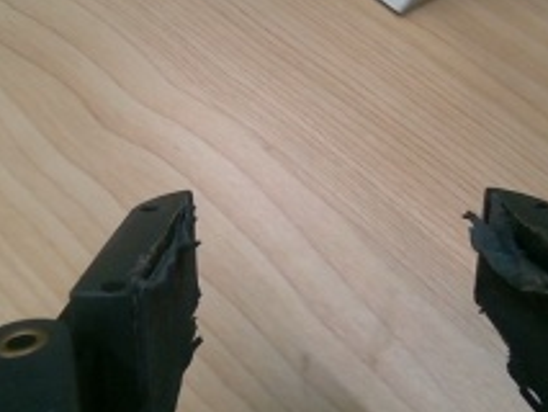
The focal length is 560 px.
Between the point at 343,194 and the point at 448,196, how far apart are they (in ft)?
0.11

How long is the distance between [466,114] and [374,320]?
0.09 metres

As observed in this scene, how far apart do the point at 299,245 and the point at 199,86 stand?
0.07 meters

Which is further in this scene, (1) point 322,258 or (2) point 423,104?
(2) point 423,104

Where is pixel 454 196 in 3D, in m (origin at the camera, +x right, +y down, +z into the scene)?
(0.056, -0.003, 0.172)

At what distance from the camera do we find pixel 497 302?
0.09 meters

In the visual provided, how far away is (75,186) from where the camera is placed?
0.543 ft

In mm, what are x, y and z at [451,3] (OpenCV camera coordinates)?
(72, -82, 222)

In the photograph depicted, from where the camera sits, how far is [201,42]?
0.20 metres

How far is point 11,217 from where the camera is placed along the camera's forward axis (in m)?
0.16

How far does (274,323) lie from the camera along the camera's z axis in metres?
0.15

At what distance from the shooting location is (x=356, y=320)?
0.15 meters

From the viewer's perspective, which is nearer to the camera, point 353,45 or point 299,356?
point 299,356

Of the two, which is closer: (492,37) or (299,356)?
(299,356)

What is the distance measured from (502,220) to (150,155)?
113 millimetres

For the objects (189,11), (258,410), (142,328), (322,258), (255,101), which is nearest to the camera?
(142,328)

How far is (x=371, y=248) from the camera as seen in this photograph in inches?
6.33

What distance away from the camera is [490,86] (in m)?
0.20

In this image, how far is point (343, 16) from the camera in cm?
21.3

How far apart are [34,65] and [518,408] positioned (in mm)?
180

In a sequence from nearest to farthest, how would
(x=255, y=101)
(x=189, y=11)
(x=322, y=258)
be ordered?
(x=322, y=258) → (x=255, y=101) → (x=189, y=11)

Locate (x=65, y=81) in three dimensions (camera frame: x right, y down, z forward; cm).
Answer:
(-6.9, -4.2, 18.7)

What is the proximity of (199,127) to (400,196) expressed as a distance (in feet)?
0.22
